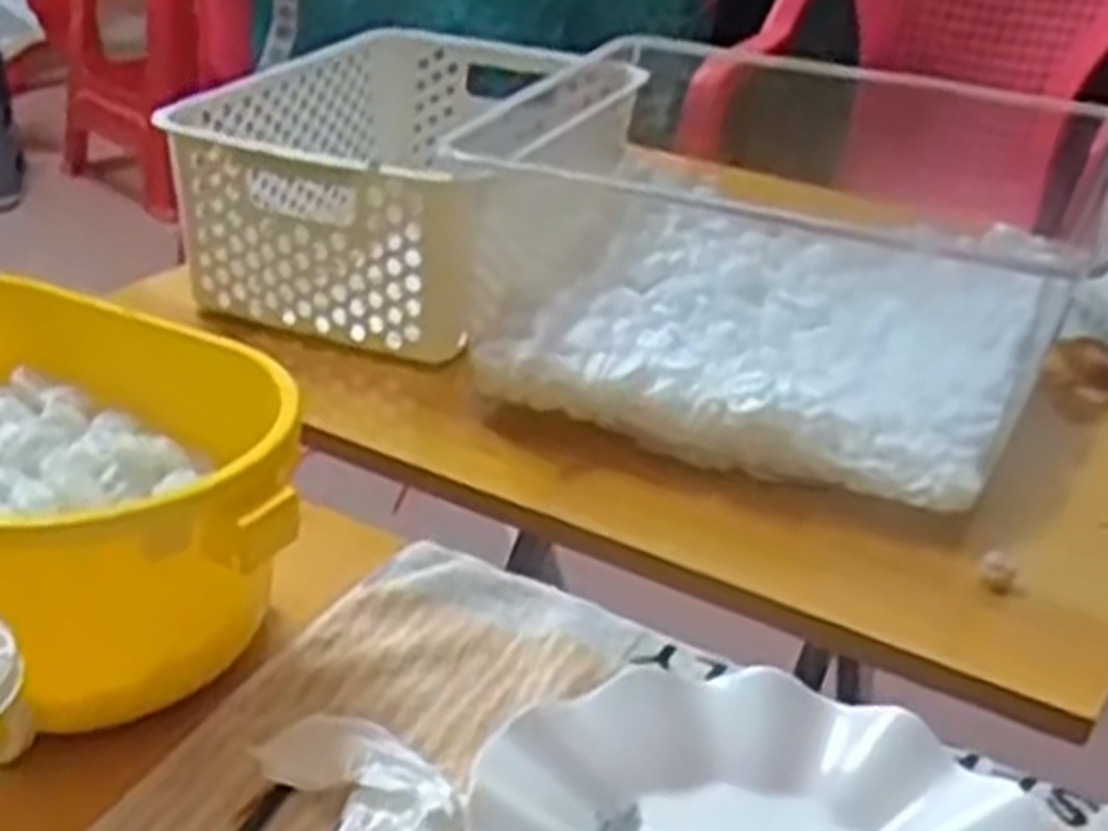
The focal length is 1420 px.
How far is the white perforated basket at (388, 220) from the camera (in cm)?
90.5
